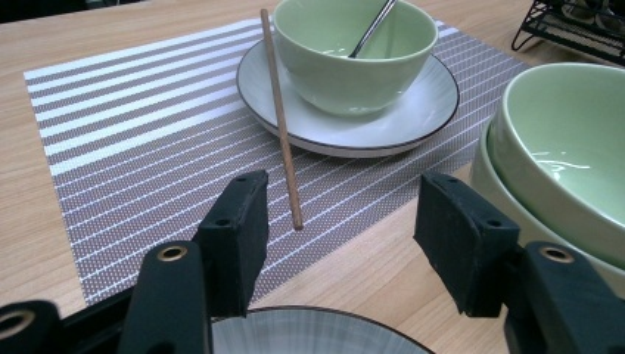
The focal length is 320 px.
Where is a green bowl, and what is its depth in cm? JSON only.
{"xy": [350, 86], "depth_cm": 21.3}
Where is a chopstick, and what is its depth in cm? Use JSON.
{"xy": [292, 183], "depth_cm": 18.0}
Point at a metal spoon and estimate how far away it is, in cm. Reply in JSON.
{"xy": [361, 43], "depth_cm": 27.1}
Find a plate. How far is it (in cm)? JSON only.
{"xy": [381, 134], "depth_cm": 25.4}
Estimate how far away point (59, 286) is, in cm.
16.8
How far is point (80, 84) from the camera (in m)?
0.284
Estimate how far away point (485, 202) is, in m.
0.081
